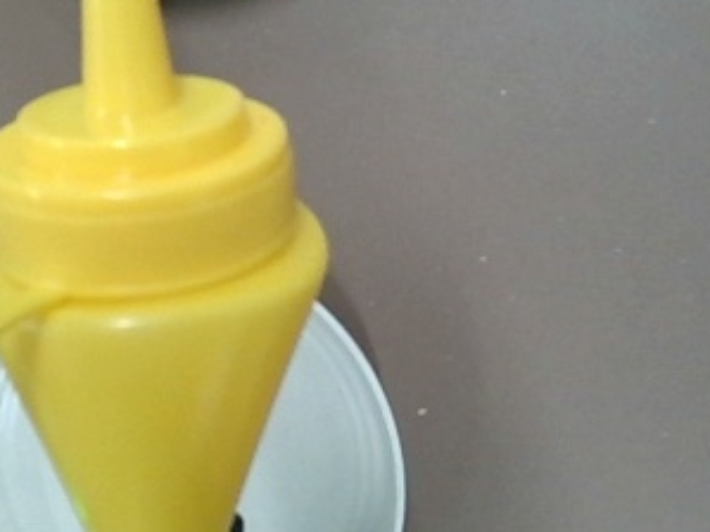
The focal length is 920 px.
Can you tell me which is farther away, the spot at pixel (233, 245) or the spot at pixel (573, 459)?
Looks like the spot at pixel (573, 459).
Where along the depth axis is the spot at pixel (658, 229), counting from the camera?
Estimated at 35.8 cm.
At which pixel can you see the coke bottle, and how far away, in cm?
No coke bottle in view, so I can't say.
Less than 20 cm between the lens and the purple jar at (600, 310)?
I don't see a purple jar.
